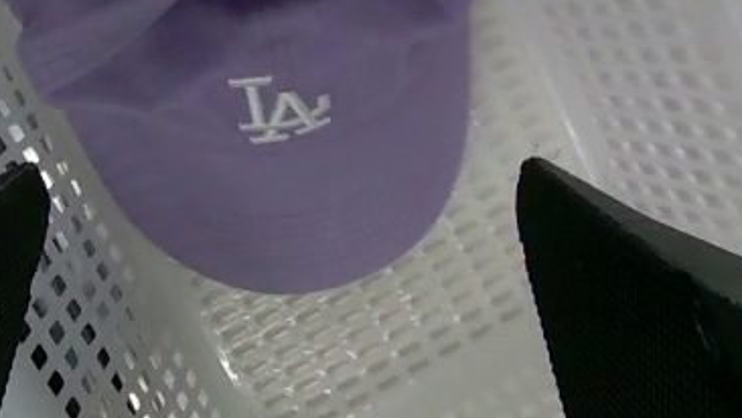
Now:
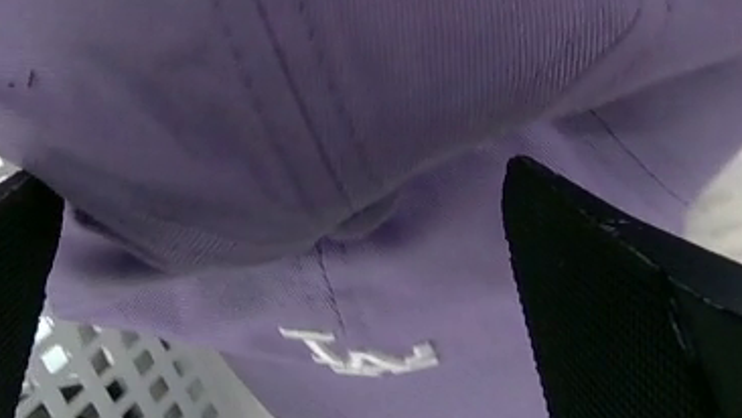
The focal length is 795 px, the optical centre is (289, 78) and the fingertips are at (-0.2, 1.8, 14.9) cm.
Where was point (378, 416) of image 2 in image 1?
[273, 200]
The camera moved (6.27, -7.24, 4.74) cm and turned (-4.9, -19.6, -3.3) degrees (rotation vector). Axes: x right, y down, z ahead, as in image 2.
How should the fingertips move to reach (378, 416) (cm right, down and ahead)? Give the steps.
Same point in image 1: (273, 200)
Lens distortion: small
Without the rotation = (273, 200) rotated by (4.9, 19.6, 3.3) degrees = (547, 142)
Disparity in y = 142 - 416 = -274 px
Pixels from centre = 142 - 78 = 64 px
Depth = (focal length * move down - pixels from centre * move ahead) / disparity = (795 * (-7.24) - 64 * 4.74) / (-274) = (-5755.8 - 303.36) / (-274) = -6059.16 / (-274) = 22.1 cm
Right of the camera = (x - centre x) * depth / focal length = (378 - 289) * 22.1 / 795 = 2.5 cm
Down from the camera = (y - centre y) * depth / focal length = (416 - 78) * 22.1 / 795 = 9.4 cm
Offset = (right, down, depth) - fingertips = (2.5, 9.4, 22.1) - (-0.2, 1.8, 14.9) = (2.7, 7.6, 7.2) cm
Between the fingers? no
